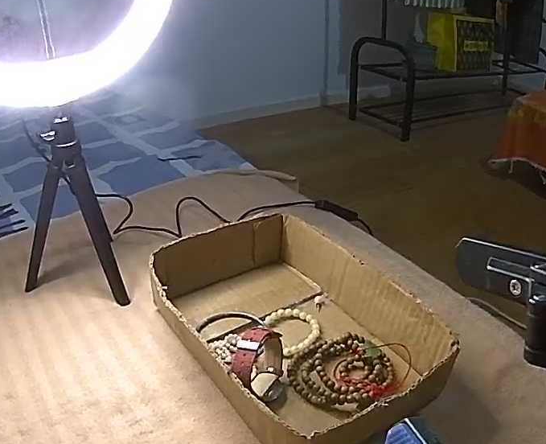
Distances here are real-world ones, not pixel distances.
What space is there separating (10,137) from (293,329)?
35.21 inches

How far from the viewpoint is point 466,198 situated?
1.543 metres

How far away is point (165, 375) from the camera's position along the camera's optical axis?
0.413 meters

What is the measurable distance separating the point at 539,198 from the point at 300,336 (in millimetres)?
1457

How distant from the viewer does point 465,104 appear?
8.231 ft

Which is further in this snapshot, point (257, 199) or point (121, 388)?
point (257, 199)

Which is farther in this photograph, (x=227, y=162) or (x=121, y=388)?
(x=227, y=162)

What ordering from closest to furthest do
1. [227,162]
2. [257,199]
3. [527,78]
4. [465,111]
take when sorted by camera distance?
[257,199], [227,162], [465,111], [527,78]

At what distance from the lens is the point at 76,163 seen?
18.78 inches

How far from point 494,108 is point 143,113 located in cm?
211.1

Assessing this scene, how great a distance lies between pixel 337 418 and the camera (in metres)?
0.372

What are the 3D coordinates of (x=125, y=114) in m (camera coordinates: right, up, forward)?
(-0.354, 0.271, 1.167)

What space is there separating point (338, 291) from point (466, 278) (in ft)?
1.053

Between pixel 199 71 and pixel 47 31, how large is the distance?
62.05 inches

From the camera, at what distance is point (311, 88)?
7.518 feet

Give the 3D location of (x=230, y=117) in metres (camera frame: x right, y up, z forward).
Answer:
(-0.173, 0.449, 2.101)

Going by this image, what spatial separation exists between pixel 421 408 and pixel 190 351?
0.693 ft

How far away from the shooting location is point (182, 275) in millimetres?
500

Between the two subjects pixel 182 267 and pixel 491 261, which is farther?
pixel 182 267

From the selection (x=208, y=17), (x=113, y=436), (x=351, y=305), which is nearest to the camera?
(x=113, y=436)

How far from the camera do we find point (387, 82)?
2.540 meters

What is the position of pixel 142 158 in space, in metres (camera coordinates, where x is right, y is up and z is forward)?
(-0.238, 0.122, 0.894)

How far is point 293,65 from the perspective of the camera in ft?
7.167
